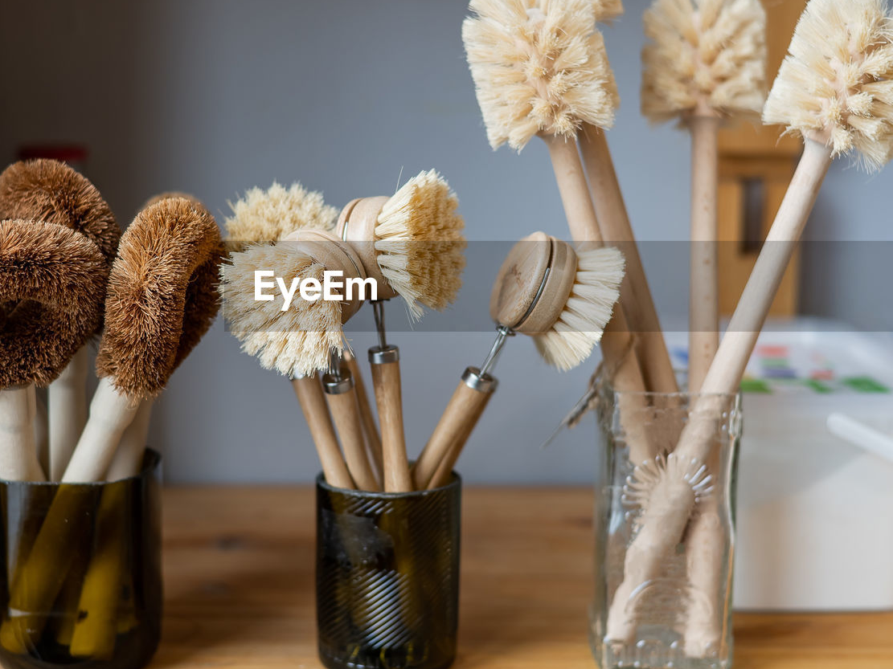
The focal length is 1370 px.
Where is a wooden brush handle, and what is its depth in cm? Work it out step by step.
Pixel: (717, 380)
Endpoints: (614, 638), (820, 145)
Apparent size = √((820 - 614)² + (638 - 145)²) = 534 px
Physical size ≈ 26.1 cm
Distance = focal length × physical size / apparent size = 1370 × 26.1 / 534 = 67.0 cm
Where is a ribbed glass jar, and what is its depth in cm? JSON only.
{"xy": [388, 581], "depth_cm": 66.5}
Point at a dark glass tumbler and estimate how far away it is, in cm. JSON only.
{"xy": [74, 576], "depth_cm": 66.1}
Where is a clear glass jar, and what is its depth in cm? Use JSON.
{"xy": [664, 535], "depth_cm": 67.5}
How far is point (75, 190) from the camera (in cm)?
67.5
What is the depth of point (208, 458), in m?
0.950
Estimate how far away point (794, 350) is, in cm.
87.0
